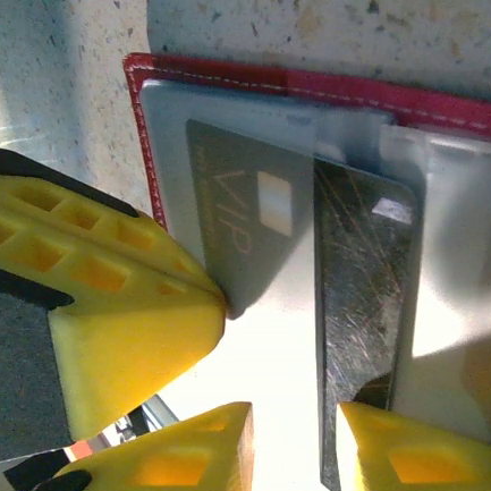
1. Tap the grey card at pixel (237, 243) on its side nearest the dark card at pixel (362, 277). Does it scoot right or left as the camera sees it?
Left
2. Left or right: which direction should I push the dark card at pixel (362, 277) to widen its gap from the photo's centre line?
Right
